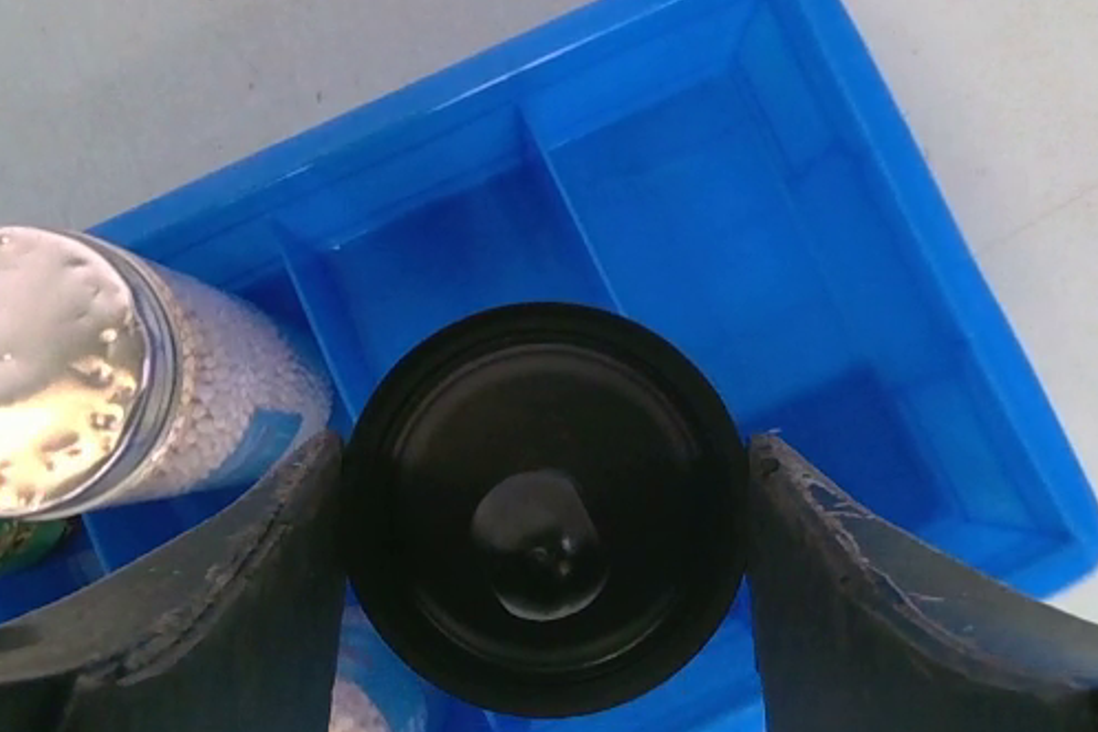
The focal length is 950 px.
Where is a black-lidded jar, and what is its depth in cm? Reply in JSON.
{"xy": [547, 457], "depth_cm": 13.8}
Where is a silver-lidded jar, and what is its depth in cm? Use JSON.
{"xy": [80, 386], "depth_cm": 18.2}
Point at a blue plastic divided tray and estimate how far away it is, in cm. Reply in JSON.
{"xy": [651, 166], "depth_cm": 34.2}
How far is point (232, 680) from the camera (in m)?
0.085
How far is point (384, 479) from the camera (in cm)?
13.7
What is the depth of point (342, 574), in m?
0.129
